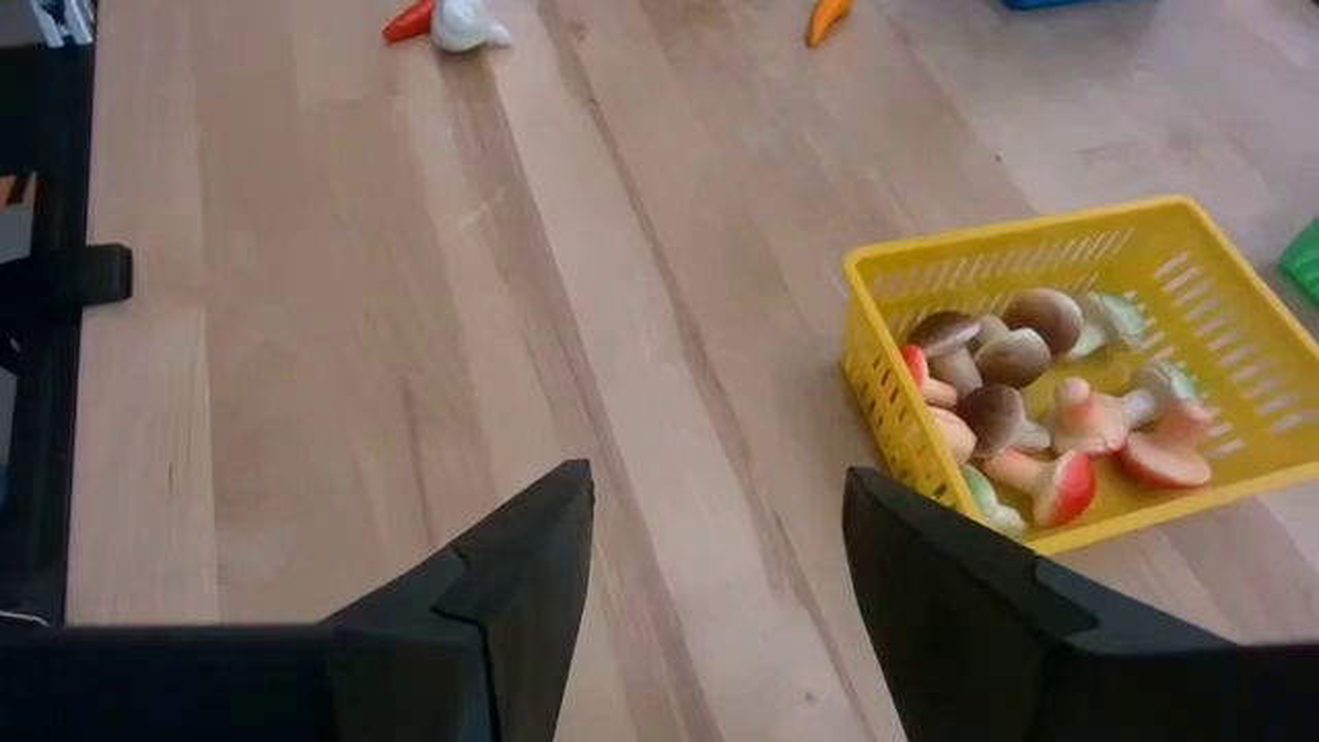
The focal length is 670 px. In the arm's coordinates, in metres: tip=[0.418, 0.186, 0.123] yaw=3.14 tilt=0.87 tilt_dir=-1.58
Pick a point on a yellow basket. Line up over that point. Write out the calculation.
Yellow basket: pixel (1155, 238)
Going straight down, the gripper lands at: (692, 623)
Gap right in the picture ≈ 0.186 m
Gap up in the picture ≈ 0.141 m
Picture right, in the arm's axes = (cos(yaw), sin(yaw)) = (cos(3.14), sin(3.14)) = (-1.000, 0.002)
Picture up, in the arm's axes = (-sin(yaw), cos(yaw)) = (-0.002, -1.000)
Move = gap right · picture right + gap up · picture up = 0.186 · (-1.000, 0.002) + 0.141 · (-0.002, -1.000) = (-0.186, -0.141) m
Goal = tip + move = (0.418, 0.186) + (-0.186, -0.141) = (0.232, 0.045) m
Distance to move = √((-0.186)² + (-0.141)²) = 0.233 m
Lined up already (within 0.02 m)? 0.233 ≥ 0.02, so no
